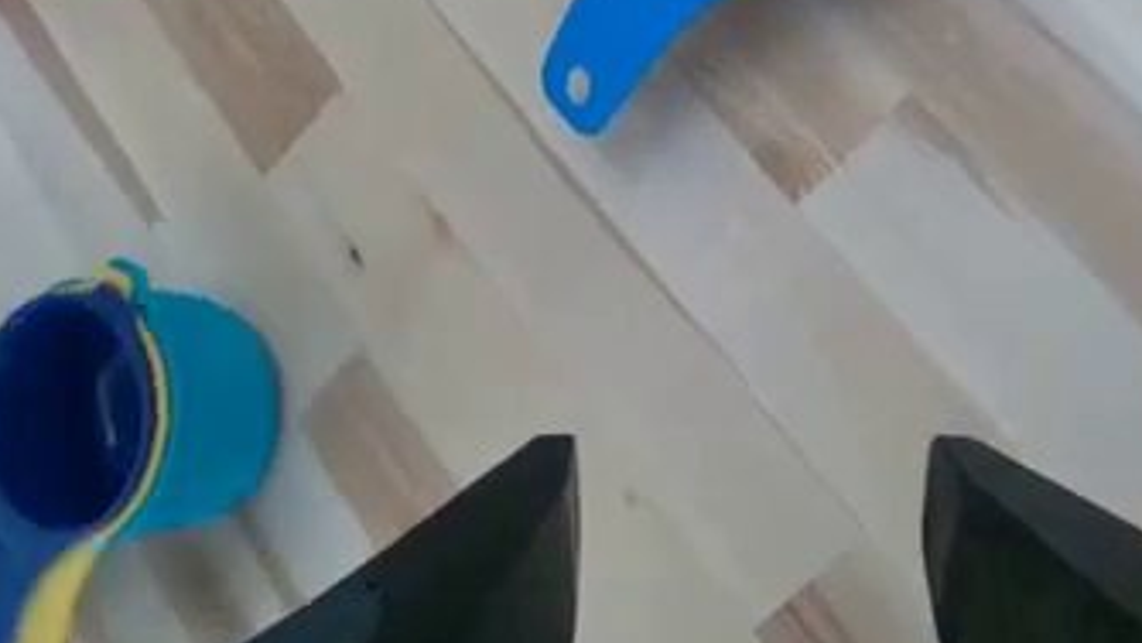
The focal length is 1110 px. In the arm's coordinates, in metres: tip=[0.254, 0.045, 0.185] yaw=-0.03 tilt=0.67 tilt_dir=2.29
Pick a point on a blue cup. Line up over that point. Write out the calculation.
Blue cup: at (73, 353)
Spot straight below the gripper: (1062, 453)
Error right in the picture ≈ -0.299 m
Error up in the picture ≈ 0.030 m
Picture right, in the arm's axes = (cos(yaw), sin(yaw)) = (cos(-0.03), sin(-0.03)) = (1.000, -0.030)
Picture up, in the arm's axes = (-sin(yaw), cos(yaw)) = (0.030, 1.000)
Move = error right × picture right + error up × picture up = -0.299 × (1.000, -0.030) + 0.030 × (0.030, 1.000) = (-0.298, 0.039) m
New position = tip + move = (0.254, 0.045) + (-0.298, 0.039) = (-0.044, 0.084) m
Distance to move = √((-0.298)² + 0.039²) = 0.301 m
Already lined up (within 0.02 m)? 0.301 ≥ 0.02, so no
